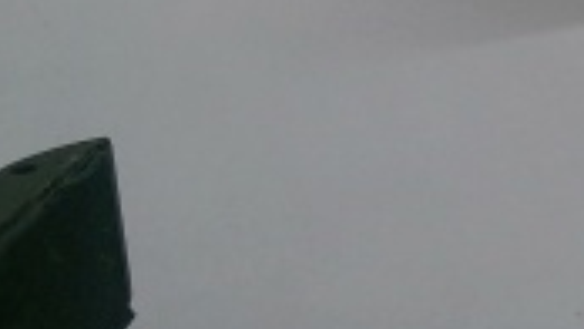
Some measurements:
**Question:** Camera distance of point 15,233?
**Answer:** 7.3 cm

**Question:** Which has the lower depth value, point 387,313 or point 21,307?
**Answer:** point 21,307

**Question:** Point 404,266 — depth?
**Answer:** 20.3 cm

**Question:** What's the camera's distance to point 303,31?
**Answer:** 31.3 cm

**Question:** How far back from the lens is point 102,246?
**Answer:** 8.6 cm

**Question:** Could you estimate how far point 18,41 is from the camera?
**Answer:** 31.2 cm

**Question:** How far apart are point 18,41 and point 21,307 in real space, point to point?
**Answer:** 26.1 cm

